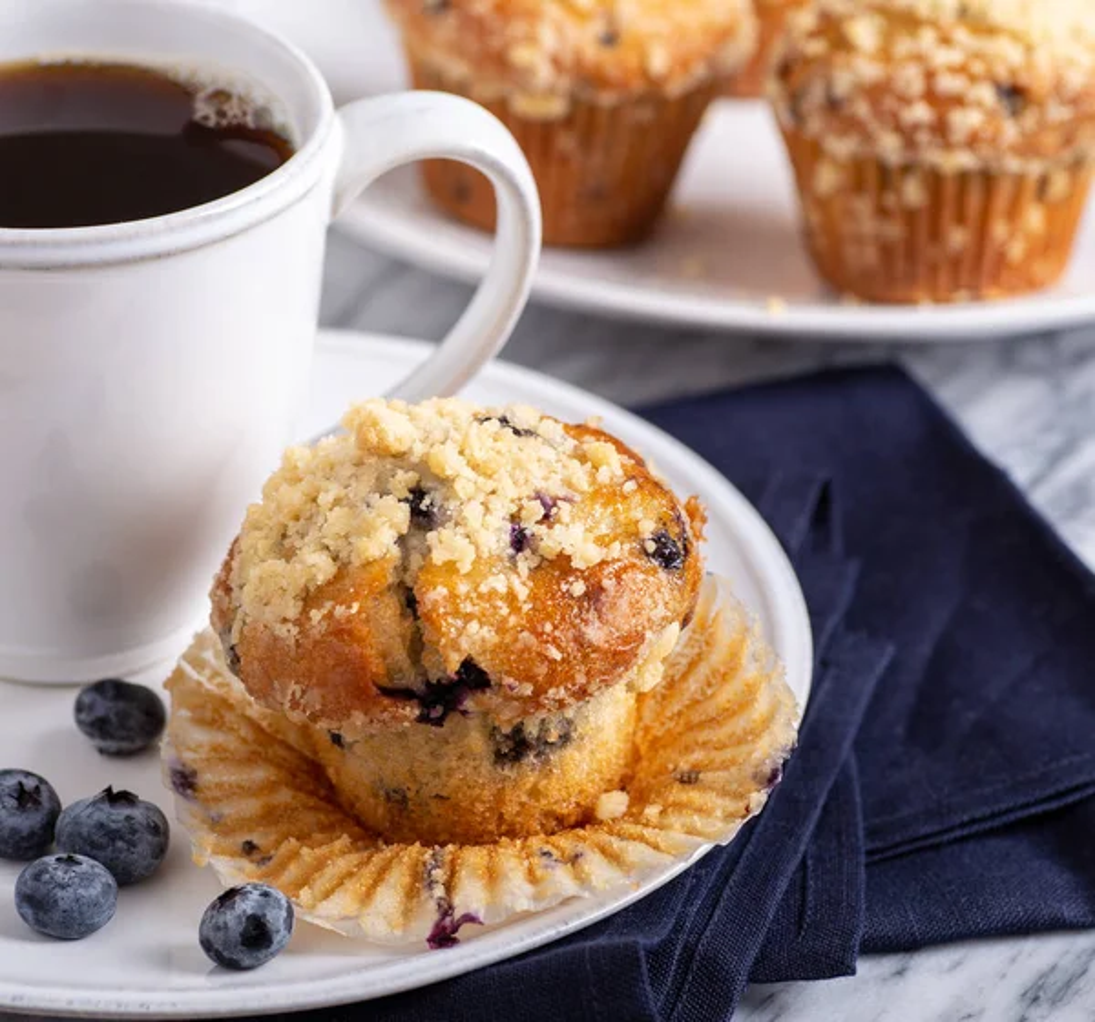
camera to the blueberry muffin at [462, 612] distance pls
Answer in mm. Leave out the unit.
395

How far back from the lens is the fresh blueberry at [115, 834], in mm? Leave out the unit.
405

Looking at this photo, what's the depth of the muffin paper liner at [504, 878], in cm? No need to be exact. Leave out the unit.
40

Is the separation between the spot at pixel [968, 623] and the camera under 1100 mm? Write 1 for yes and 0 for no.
1

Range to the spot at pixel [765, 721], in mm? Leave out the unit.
425

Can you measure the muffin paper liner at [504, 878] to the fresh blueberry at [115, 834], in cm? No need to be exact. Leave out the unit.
6

